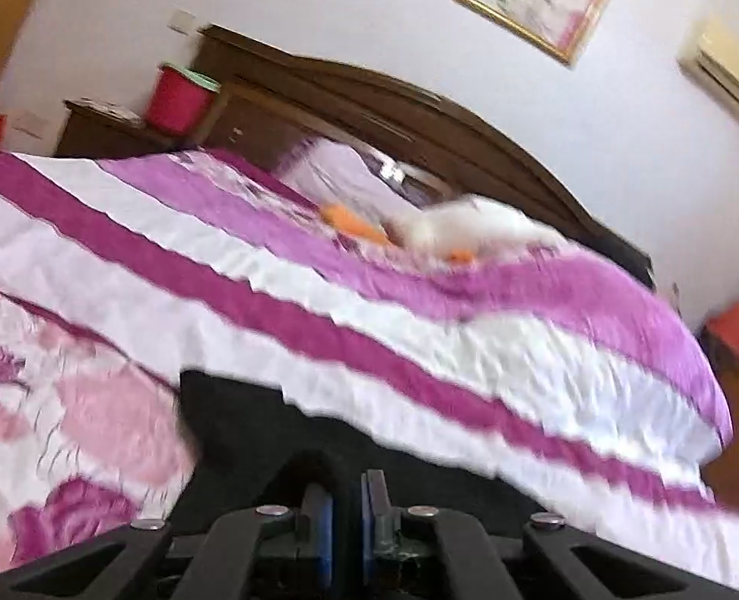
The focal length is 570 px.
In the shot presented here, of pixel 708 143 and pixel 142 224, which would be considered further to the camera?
pixel 708 143

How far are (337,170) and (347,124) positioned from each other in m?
0.26

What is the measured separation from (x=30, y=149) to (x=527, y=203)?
228.1cm

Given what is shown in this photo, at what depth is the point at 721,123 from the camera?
2.26 metres

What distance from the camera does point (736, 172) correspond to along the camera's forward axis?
91.19 inches

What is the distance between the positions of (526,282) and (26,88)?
238.5cm

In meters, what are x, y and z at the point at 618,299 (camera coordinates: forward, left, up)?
(1.276, -0.598, 0.010)

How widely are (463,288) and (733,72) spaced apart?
1903 millimetres

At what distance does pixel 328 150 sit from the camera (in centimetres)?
213.9

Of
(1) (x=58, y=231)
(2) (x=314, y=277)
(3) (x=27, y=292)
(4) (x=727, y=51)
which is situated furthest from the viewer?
(4) (x=727, y=51)

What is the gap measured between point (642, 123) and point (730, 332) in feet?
3.42

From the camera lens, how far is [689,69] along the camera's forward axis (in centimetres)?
218.5

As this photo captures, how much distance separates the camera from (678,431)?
3.730 feet

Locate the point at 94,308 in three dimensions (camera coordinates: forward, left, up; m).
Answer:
(0.528, 0.277, -0.005)

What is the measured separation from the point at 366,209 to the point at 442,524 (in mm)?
1970

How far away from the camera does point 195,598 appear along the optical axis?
6.7cm

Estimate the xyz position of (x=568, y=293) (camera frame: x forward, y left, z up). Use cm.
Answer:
(134.3, -48.9, 2.2)

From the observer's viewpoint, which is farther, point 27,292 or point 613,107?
point 613,107

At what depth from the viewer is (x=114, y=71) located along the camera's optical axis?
2.22m

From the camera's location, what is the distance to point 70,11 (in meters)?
2.14

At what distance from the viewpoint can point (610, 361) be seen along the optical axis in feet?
3.60

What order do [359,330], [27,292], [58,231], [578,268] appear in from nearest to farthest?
[27,292]
[58,231]
[359,330]
[578,268]

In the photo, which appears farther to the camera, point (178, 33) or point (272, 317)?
point (178, 33)
